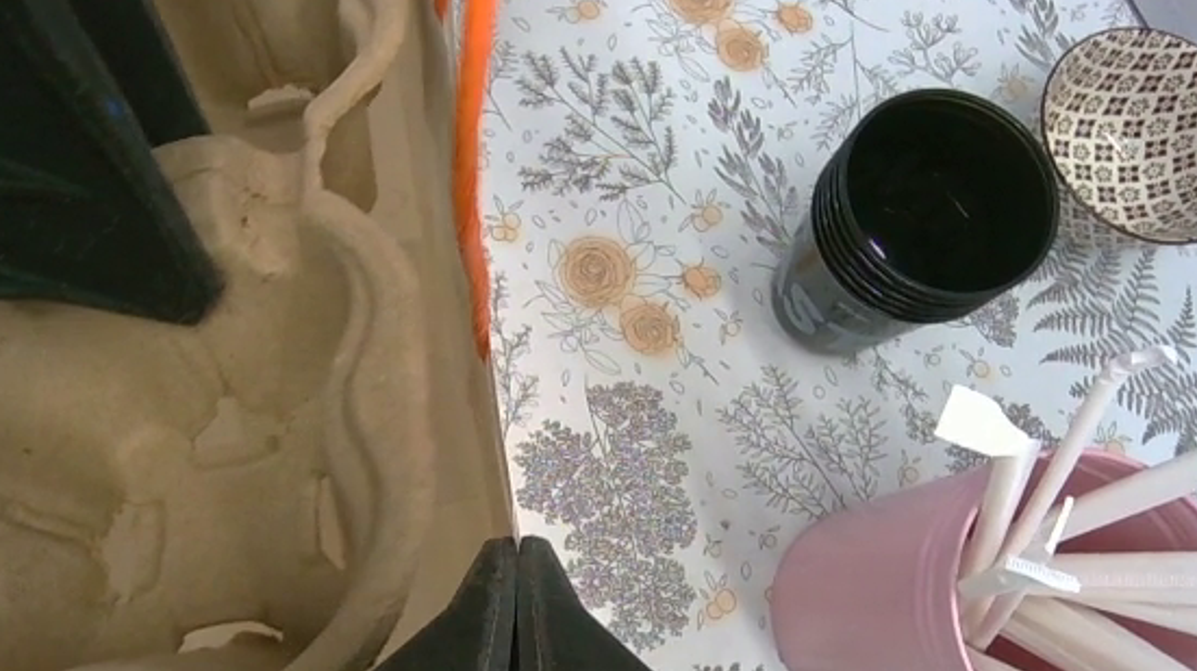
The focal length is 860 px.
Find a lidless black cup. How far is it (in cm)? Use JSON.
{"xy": [933, 207], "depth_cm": 38.8}
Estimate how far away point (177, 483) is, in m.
0.18
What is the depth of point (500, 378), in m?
0.43
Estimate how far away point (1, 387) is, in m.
0.16
